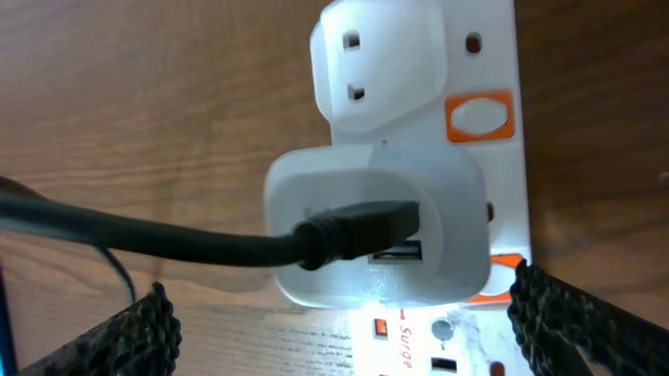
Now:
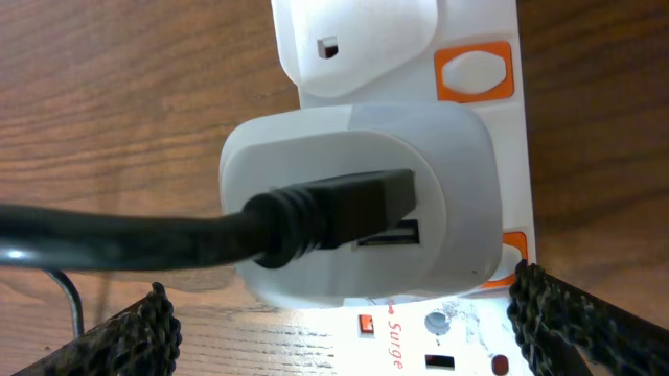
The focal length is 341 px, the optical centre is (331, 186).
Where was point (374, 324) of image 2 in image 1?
[388, 327]
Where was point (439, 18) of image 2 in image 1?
[449, 72]
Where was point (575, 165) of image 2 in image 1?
[573, 197]
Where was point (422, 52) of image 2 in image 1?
[435, 99]
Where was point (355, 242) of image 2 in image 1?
[371, 256]
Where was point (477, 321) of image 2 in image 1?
[477, 330]
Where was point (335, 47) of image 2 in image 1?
[362, 91]
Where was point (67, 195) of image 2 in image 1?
[128, 202]
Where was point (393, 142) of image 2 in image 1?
[403, 179]
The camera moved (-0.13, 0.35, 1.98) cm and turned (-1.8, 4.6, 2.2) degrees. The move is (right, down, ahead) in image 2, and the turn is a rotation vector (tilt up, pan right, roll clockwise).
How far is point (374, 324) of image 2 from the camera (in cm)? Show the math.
Same point in image 1: (388, 327)
Lens distortion: small
Corrected for the turn = (388, 327) rotated by (1.8, -4.6, -2.2) degrees = (365, 311)
Parallax in y = 311 - 324 = -13 px
Pixels from centre = 311 - 186 = 125 px
Depth = (focal length * move down - pixels from centre * move ahead) / parallax = (341 * 0.35 - 125 * 1.98) / (-13) = (119.35 - 247.5) / (-13) = -128.15 / (-13) = 9.9 cm
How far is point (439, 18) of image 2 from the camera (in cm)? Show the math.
Same point in image 1: (449, 72)
Lens distortion: small
Corrected for the turn = (449, 72) rotated by (1.8, -4.6, -2.2) degrees = (416, 59)
Parallax in y = 59 - 18 = 41 px
Pixels from centre = 59 - 186 = -127 px
Depth = (focal length * move down - pixels from centre * move ahead) / parallax = (341 * 0.35 - (-127) * 1.98) / 41 = (119.35 - (-251.46)) / 41 = 370.81 / 41 = 9.0 cm
